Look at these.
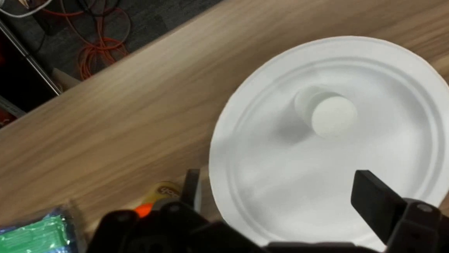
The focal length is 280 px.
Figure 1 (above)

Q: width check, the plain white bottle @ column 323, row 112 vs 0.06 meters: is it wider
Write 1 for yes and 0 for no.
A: 0
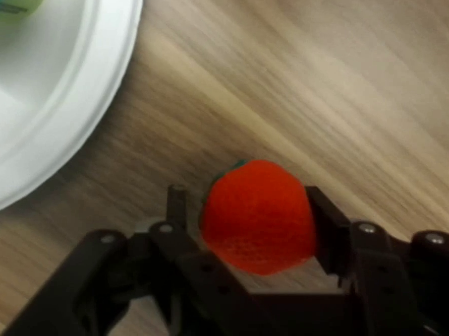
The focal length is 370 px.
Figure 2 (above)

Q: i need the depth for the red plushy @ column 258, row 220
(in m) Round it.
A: I'd say 0.14 meters.
